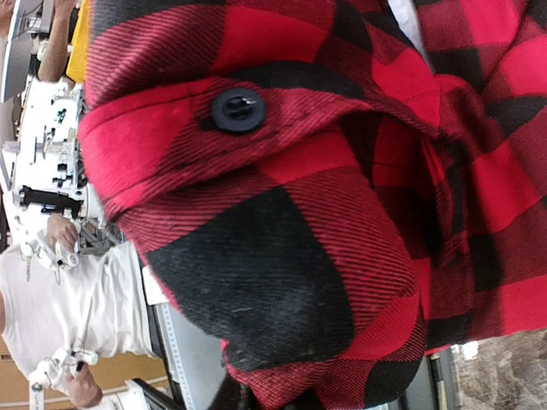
Q1. Tell me whether the surface at 455,101 is closer to the camera than the cloth located at 282,256. Answer in JSON.
A1. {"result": false}

Q2. I'd like to know the distance between the cloth located at 282,256 and the cuff button located at 239,109. Give it in centimetres. Answer in JSON.
A2. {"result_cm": 3.3}

Q3. How far into the scene is the cuff button located at 239,109, counting from the camera (centimetres)? Answer in JSON.
A3. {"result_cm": 6.2}

Q4. What's the depth of the surface at 421,390 in this frame (centimetres)? Answer in JSON.
A4. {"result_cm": 15.9}

Q5. Does the surface at 205,343 appear deeper in the image than the surface at 492,66? Answer in JSON.
A5. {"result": true}

Q6. Depth to the surface at 43,303, please. Give it in centimetres. Answer in JSON.
A6. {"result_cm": 65.0}

Q7. Looking at this photo, what's the depth of the surface at 158,399 (centimetres)? Answer in JSON.
A7. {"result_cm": 55.0}

